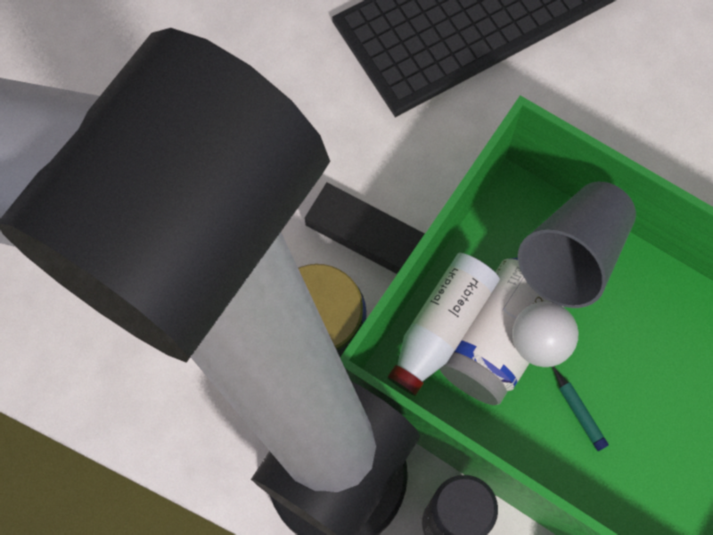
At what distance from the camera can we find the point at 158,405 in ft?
3.339

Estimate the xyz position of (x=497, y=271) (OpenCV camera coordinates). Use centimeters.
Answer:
(13.1, 0.4, 100.7)

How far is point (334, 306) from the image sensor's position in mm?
947

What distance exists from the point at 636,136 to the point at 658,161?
3.4 cm

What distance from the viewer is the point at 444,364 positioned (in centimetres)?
95.9

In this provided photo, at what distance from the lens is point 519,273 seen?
3.234ft

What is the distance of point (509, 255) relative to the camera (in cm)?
106.3

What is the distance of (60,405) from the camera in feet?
3.337

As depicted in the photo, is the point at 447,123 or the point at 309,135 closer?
the point at 309,135

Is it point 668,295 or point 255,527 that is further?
point 668,295

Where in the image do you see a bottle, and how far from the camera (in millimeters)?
[443,321], 948 millimeters

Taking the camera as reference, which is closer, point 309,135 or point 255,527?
point 309,135

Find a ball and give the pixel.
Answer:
[544, 333]

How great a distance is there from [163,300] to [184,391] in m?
0.623

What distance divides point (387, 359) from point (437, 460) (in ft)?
0.345

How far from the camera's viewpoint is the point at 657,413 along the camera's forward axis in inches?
39.94

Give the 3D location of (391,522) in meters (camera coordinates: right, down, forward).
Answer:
(0.032, 0.231, 0.985)

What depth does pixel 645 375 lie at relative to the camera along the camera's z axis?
1026mm

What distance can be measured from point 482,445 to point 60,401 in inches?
15.64
